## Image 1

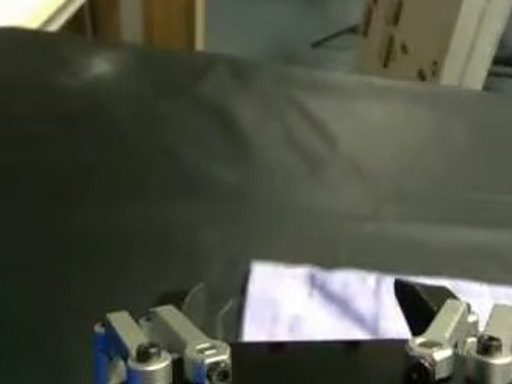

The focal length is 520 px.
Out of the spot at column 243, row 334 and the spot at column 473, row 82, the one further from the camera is the spot at column 473, row 82.
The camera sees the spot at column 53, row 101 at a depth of 0.410 metres.
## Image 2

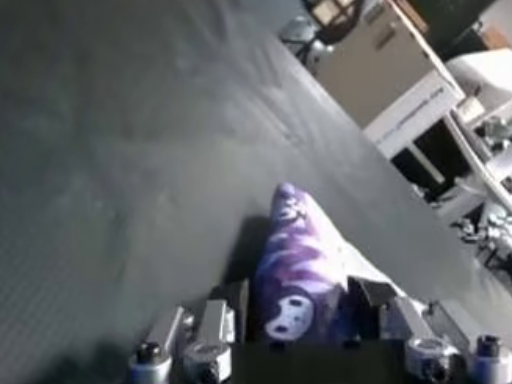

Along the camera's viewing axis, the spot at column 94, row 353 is 0.163 metres out.
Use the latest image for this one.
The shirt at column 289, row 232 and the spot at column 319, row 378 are 0.090 metres apart.
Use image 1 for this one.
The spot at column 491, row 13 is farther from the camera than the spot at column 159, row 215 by 0.713 metres.
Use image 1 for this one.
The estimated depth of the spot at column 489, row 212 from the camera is 0.358 metres.
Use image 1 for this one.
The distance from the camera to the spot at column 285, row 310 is 0.276 metres.
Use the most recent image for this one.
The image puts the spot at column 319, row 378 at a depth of 0.156 metres.
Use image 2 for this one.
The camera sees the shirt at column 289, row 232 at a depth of 0.238 metres.
